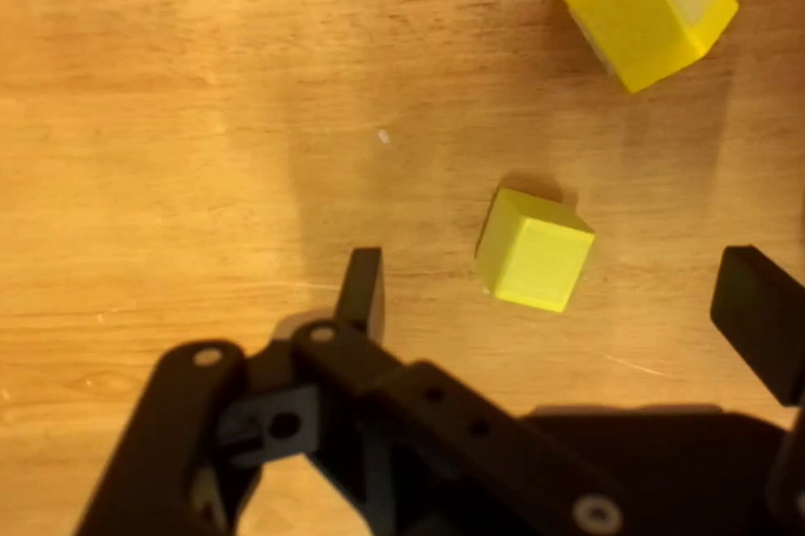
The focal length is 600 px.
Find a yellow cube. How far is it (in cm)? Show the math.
Pixel: (543, 258)
Opposite edges: (515, 303), (549, 200)
Size in pixels = √((549 − 515)² + (303 − 200)²) = 108 px
Physical size ≈ 4.2 cm
Depth = focal length × physical size ÷ size in pixels = 600 × 4.2 ÷ 108 = 23.3 cm
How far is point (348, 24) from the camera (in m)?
0.214
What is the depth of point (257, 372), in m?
0.109
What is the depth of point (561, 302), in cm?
22.2
